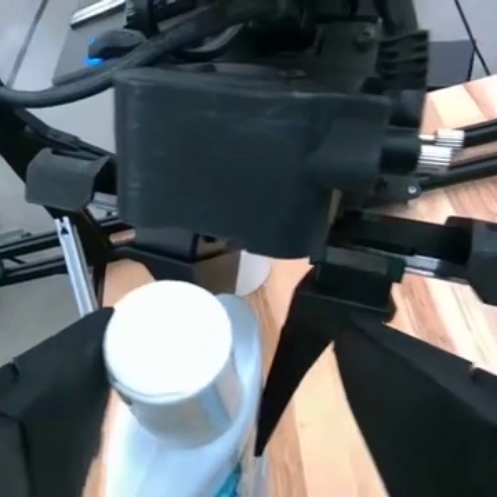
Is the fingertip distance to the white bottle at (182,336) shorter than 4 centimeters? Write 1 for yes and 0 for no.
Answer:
1
